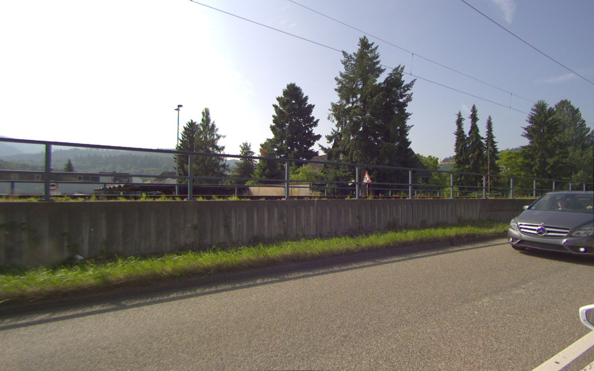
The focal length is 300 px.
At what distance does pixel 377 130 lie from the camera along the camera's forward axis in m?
34.4

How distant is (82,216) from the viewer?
17.6 ft

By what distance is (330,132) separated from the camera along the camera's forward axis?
36200 millimetres

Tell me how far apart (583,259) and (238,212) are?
7823 mm

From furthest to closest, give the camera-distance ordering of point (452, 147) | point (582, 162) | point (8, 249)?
point (582, 162)
point (452, 147)
point (8, 249)

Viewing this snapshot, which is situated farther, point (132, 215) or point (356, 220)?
point (356, 220)

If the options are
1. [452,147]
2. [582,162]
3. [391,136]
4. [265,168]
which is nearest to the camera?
[391,136]

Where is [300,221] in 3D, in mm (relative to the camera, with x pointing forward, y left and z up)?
(7717, -28, -818)

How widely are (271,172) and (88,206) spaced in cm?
4125

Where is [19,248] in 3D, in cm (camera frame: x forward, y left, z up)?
(486, 447, -93)

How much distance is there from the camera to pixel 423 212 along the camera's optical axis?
1039cm

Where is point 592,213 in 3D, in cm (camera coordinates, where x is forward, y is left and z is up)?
(748, -720, -60)

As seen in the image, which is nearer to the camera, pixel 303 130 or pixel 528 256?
pixel 528 256

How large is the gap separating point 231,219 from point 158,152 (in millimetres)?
2003

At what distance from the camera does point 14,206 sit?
4860mm

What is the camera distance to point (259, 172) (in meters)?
47.1

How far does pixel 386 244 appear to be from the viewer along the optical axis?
23.5ft

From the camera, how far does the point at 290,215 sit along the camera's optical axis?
755 cm

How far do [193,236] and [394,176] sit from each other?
29633 mm

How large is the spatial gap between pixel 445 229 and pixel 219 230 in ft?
20.3

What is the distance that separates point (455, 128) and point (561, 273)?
165 feet

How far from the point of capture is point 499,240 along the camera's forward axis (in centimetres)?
947

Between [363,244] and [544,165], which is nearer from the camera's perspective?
[363,244]
